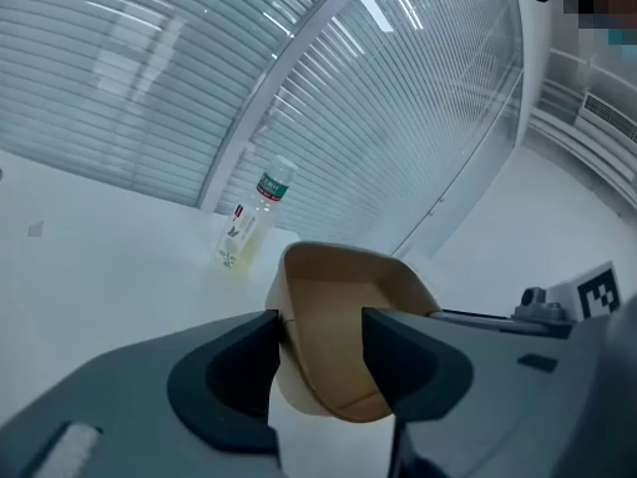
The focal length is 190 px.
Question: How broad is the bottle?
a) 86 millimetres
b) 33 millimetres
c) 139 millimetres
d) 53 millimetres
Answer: d) 53 millimetres

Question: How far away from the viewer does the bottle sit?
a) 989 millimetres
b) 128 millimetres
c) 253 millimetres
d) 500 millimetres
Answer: c) 253 millimetres

